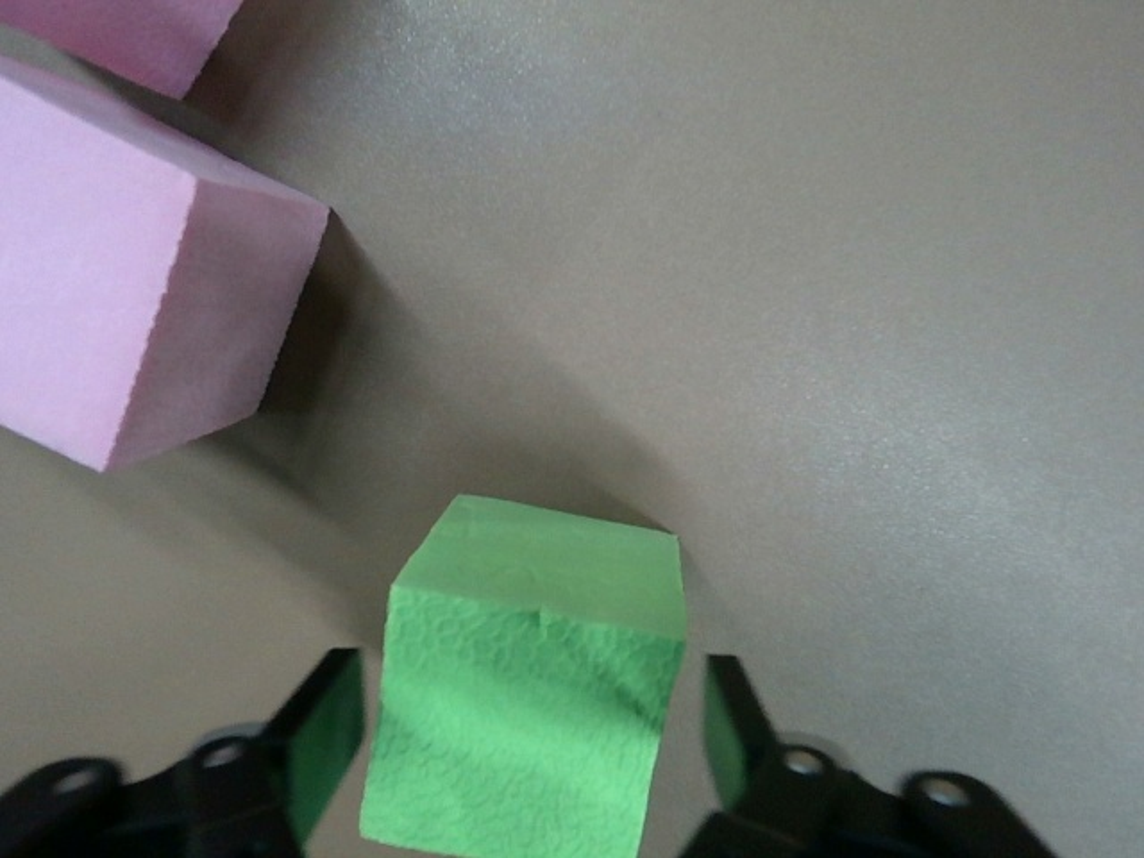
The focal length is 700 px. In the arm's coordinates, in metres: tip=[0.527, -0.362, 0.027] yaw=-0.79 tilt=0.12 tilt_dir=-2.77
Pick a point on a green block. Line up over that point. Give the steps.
Green block: at (538, 624)
Where the gripper would land: (534, 698)
Gap right in the image ~ 0.005 m
Gap up in the image ~ 0.033 m
Image right, in the arm's axes = (cos(yaw), sin(yaw)) = (cos(-0.79), sin(-0.79)) = (0.704, -0.710)
Image up, in the arm's axes = (-sin(yaw), cos(yaw)) = (0.710, 0.704)
Move = gap right * image right + gap up * image up = 0.005 * (0.704, -0.710) + 0.033 * (0.710, 0.704) = (0.027, 0.020) m
Target = tip + move = (0.527, -0.362) + (0.027, 0.020) = (0.554, -0.342) m
Length of the move = sqrt(0.027**2 + 0.020**2) = 0.034 m
Lined up to begin with (within 0.02 m)? 0.034 >= 0.02, so no
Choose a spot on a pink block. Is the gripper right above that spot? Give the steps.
Pink block: at (156, 260)
Where the gripper would land: (534, 698)
Gap right in the image ~ -0.061 m
Gap up in the image ~ 0.102 m
Image right, in the arm's axes = (cos(yaw), sin(yaw)) = (cos(-0.79), sin(-0.79)) = (0.704, -0.710)
Image up, in the arm's axes = (-sin(yaw), cos(yaw)) = (0.710, 0.704)
Move = gap right * image right + gap up * image up = -0.061 * (0.704, -0.710) + 0.102 * (0.710, 0.704) = (0.029, 0.115) m
Target = tip + move = (0.527, -0.362) + (0.029, 0.115) = (0.556, -0.247) m
Length of the move = sqrt(0.029**2 + 0.115**2) = 0.119 m
Lined up (within 0.02 m)? 0.119 >= 0.02, so no
